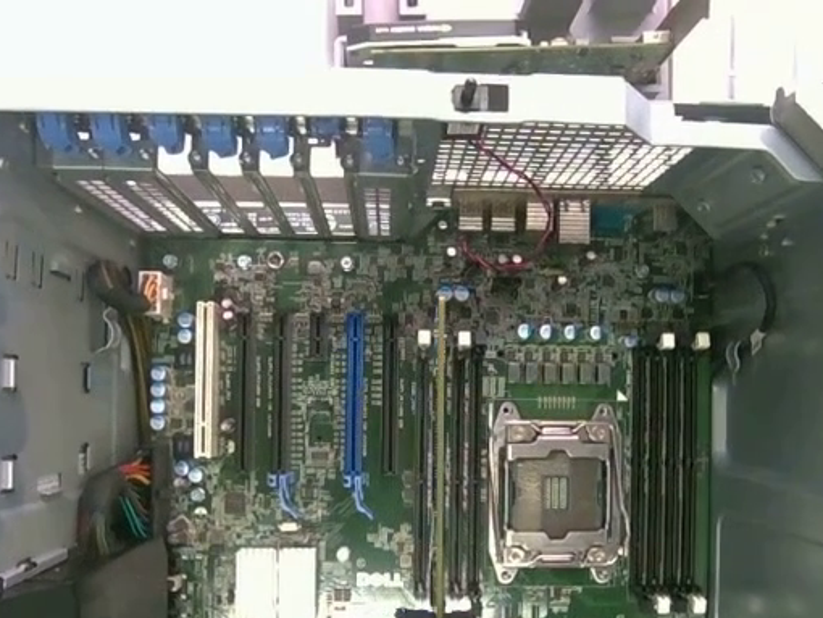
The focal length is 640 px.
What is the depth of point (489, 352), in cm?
36.6
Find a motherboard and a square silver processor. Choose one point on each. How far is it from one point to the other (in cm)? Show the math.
Motherboard: pixel (346, 386), depth ≈ 36.1 cm
Square silver processor: pixel (557, 512), depth ≈ 36.3 cm
Difference in the image plane ≈ 14.0 cm
Depth difference = 36.3 - 36.1 = 0.2 cm
Straight-line distance = √(difference in the image plane² + depth difference²) = √(14.0² + 0.2²) = 14.0 cm
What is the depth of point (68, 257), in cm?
28.2
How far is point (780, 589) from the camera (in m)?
0.306
